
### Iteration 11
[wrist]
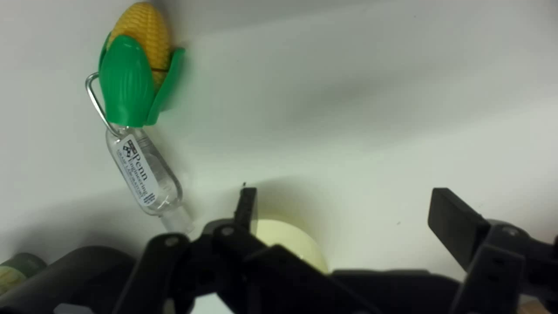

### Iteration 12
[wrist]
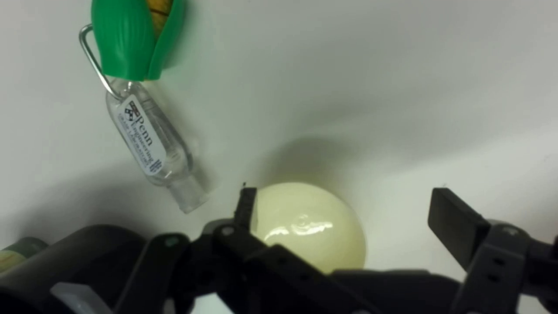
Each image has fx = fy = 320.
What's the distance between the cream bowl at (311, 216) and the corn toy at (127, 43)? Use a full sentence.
Measured in 3D, the distance from the cream bowl at (311, 216) to the corn toy at (127, 43) is 0.143 m.

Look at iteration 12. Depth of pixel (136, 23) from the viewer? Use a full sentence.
The depth of pixel (136, 23) is 0.169 m.

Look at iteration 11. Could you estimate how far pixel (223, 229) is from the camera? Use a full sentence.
The range from the camera to pixel (223, 229) is 0.115 m.

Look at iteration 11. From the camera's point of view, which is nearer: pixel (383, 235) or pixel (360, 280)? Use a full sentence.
Of the two, pixel (383, 235) and pixel (360, 280), the one nearest the camera is pixel (360, 280).

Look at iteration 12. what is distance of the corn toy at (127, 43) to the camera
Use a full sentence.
From the lens, the corn toy at (127, 43) is about 0.172 m away.

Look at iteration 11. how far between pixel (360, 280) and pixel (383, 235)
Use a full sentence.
Between pixel (360, 280) and pixel (383, 235), the distance is 0.159 m.

